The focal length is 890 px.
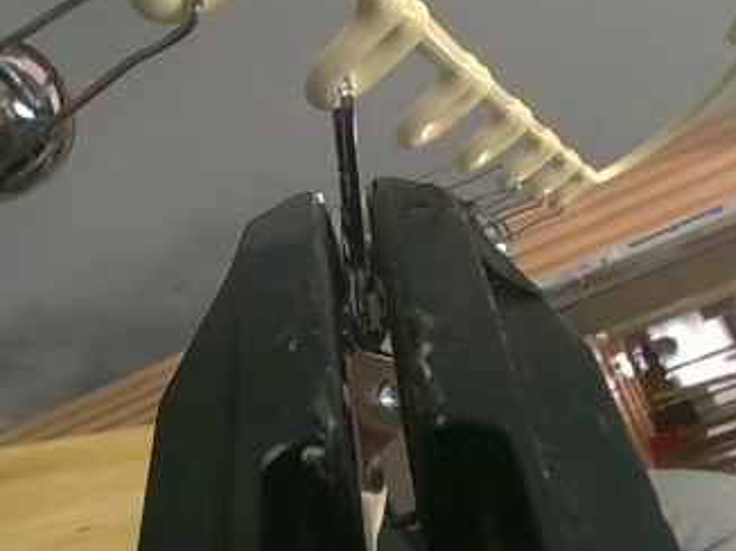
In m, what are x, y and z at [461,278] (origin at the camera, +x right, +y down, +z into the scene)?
(0.008, 0.000, 0.080)

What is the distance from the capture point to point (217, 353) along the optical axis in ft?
0.25

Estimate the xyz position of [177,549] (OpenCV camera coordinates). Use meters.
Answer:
(-0.014, 0.019, 0.065)

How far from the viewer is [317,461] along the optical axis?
6.8 cm

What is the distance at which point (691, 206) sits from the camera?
1.675 ft

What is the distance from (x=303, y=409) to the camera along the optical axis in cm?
7.0

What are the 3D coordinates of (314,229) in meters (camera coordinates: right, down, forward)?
(-0.005, -0.005, 0.092)

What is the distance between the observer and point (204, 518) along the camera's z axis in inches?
2.58

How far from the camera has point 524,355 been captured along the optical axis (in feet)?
0.24

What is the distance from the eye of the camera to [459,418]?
67mm

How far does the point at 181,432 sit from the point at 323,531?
1.4 cm

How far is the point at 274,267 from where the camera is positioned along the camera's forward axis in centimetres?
8.4

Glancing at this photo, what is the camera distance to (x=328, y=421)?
6.9 centimetres
